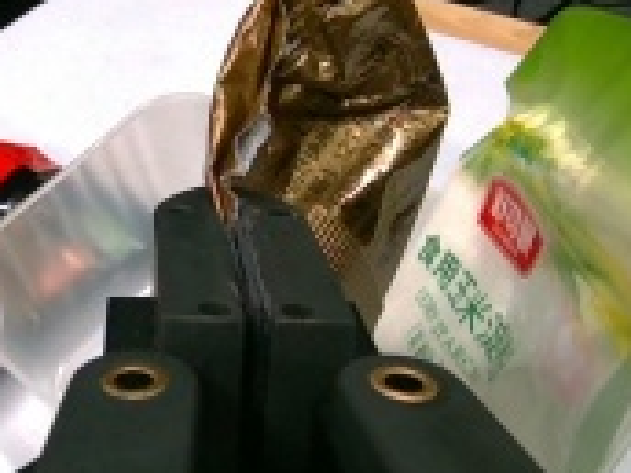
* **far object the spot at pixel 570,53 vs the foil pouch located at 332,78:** the spot at pixel 570,53
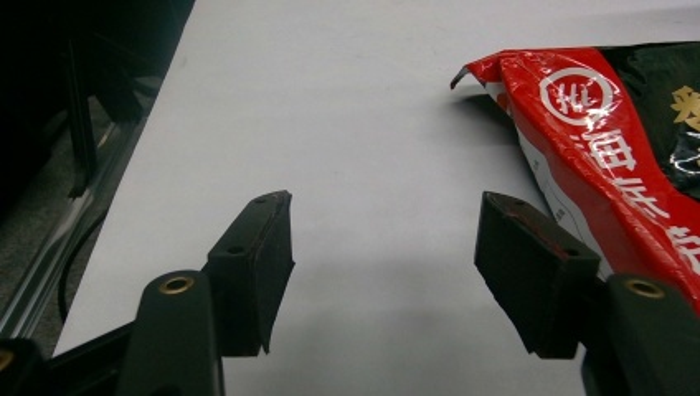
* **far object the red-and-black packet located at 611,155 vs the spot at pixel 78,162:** the spot at pixel 78,162
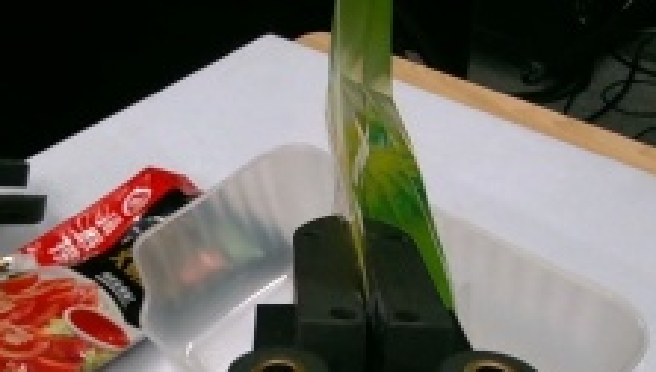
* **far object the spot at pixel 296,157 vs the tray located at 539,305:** the spot at pixel 296,157
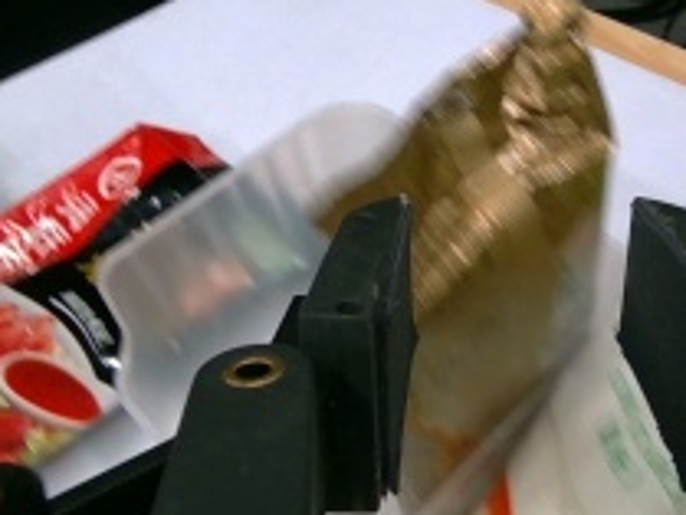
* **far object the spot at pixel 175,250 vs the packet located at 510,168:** the spot at pixel 175,250
